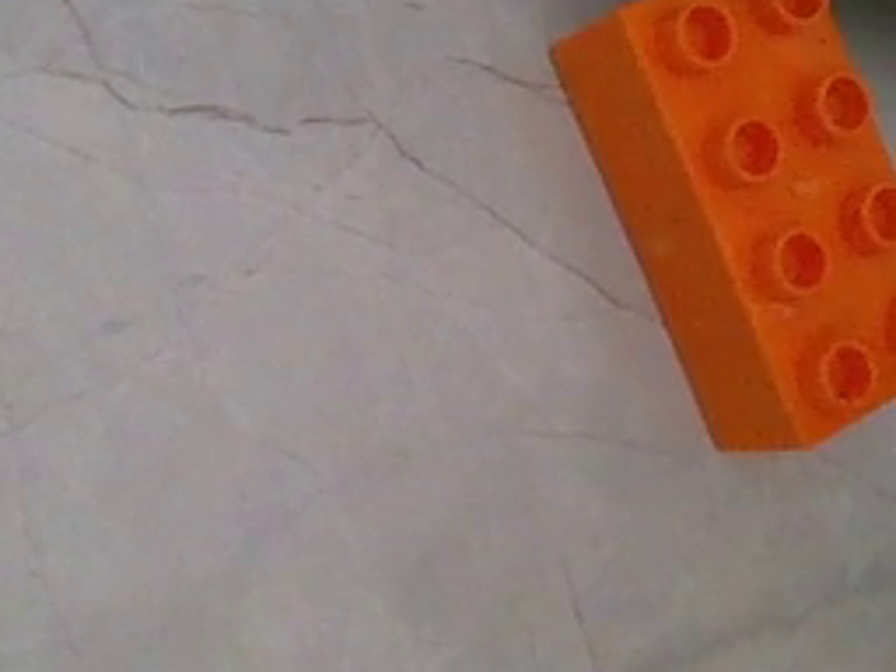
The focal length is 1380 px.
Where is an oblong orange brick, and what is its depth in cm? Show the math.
Pixel: (761, 201)
Edges: (638, 259), (885, 153)
Apparent span = sqrt((885 - 638)^2 + (259 - 153)^2) = 269 px
True span: about 3.6 cm
Distance = focal length * true span / apparent span = 1380 * 3.6 / 269 = 18.5 cm
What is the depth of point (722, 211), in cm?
17.9
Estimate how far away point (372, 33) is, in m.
0.186
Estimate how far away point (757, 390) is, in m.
0.185
